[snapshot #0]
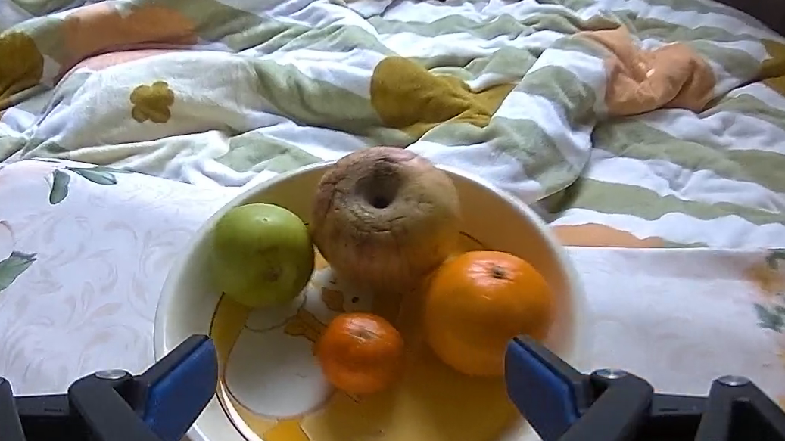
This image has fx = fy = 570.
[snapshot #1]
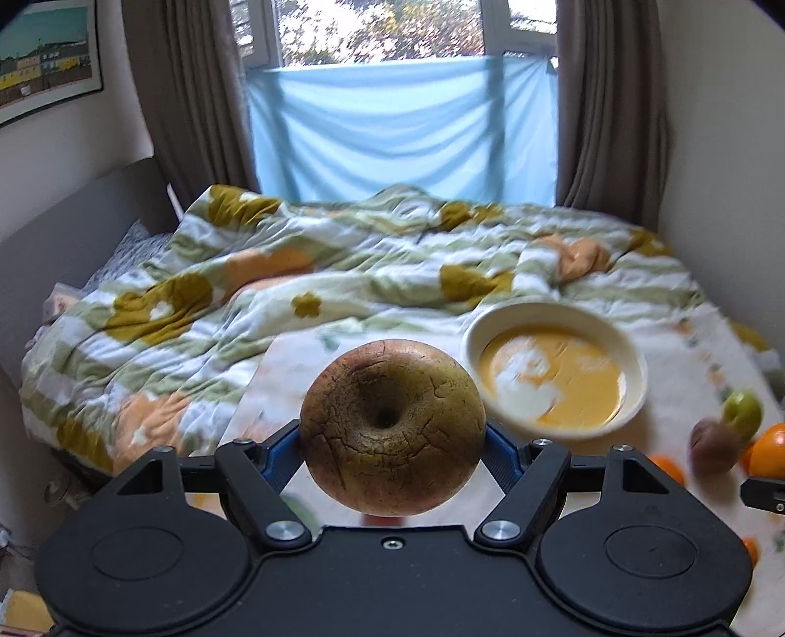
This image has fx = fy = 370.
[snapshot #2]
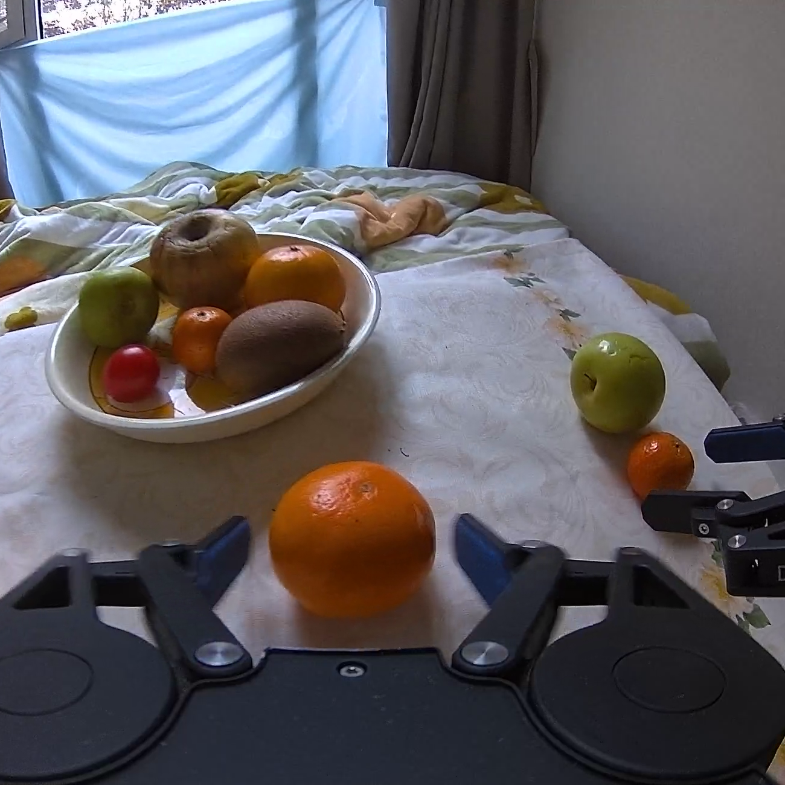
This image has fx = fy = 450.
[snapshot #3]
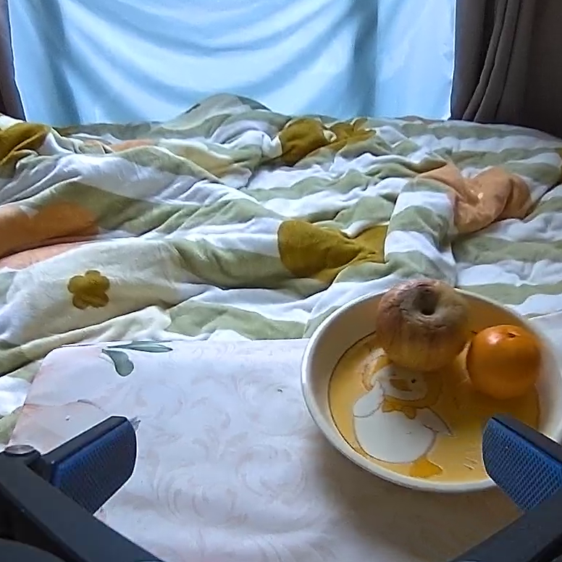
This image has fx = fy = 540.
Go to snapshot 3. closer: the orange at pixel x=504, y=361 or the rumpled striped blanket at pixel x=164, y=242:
The orange
